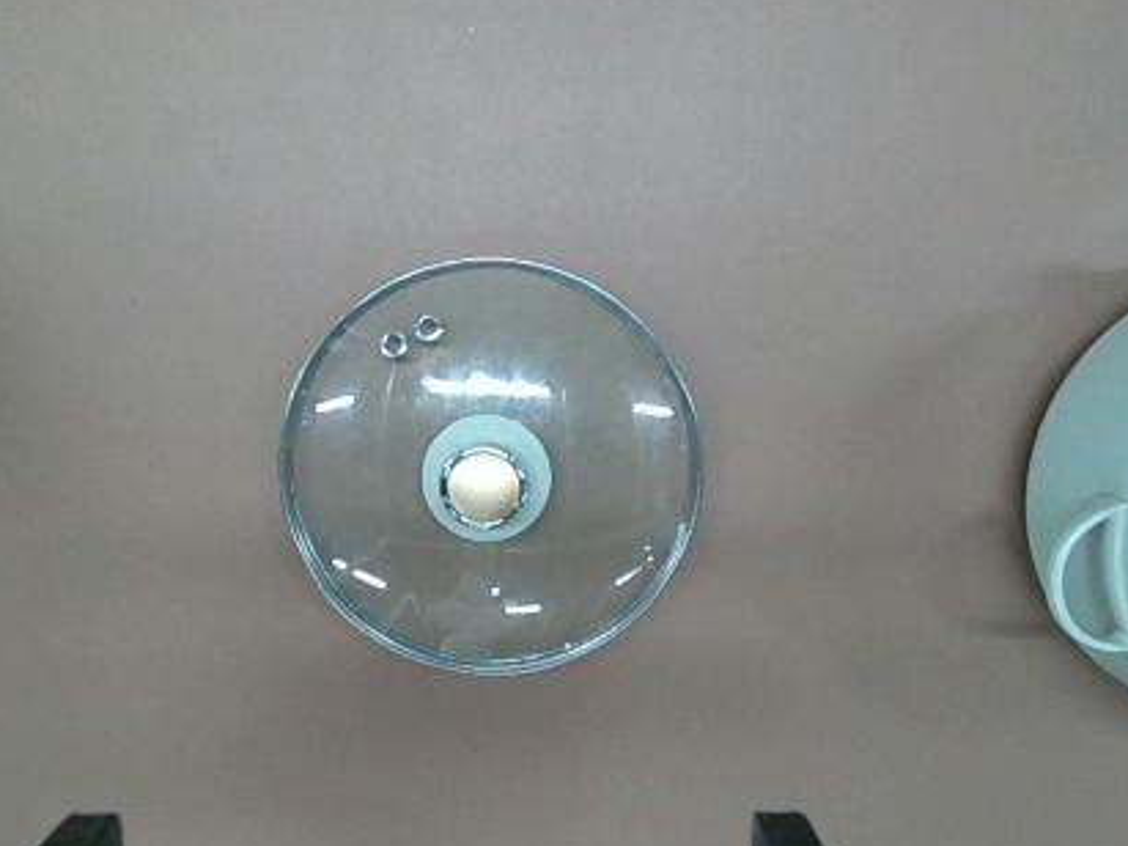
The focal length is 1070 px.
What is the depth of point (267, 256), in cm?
59.4
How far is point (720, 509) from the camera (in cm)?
61.1
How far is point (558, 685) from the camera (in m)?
0.627
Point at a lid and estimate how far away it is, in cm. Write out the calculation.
Location: (489, 451)
Endpoints: (281, 465), (698, 465)
Size in the image = 698 − 281 = 417 px
Actual size ≈ 23.8 cm
Depth = focal length × actual size / size in the image = 1070 × 23.8 / 417 = 61.1 cm
